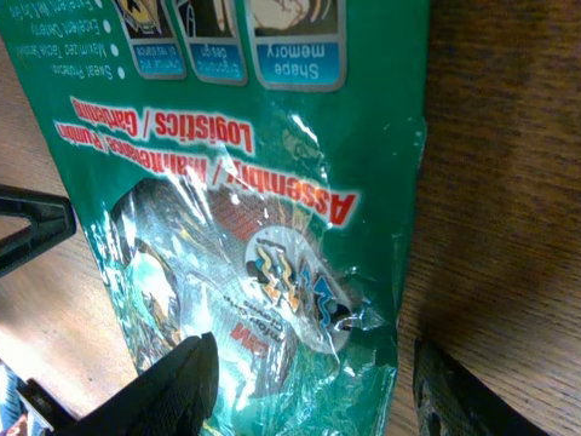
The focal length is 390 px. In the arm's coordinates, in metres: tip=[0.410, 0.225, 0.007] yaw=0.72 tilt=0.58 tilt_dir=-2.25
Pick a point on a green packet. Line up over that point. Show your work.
Green packet: pixel (229, 109)
Going straight down, the gripper lands at: (316, 352)
Gap right in the picture ~ -0.023 m
Gap up in the picture ~ 0.056 m
Picture right, in the arm's axes = (cos(yaw), sin(yaw)) = (cos(0.72), sin(0.72)) = (0.752, 0.659)
Picture up, in the arm's axes = (-sin(yaw), cos(yaw)) = (-0.659, 0.752)
Move = gap right * picture right + gap up * picture up = -0.023 * (0.752, 0.659) + 0.056 * (-0.659, 0.752) = (-0.054, 0.027) m
New position = tip + move = (0.410, 0.225) + (-0.054, 0.027) = (0.356, 0.252) m
Length of the move = sqrt((-0.054)**2 + 0.027**2) = 0.060 m
Already lined up (within 0.02 m)? 0.060 >= 0.02, so no
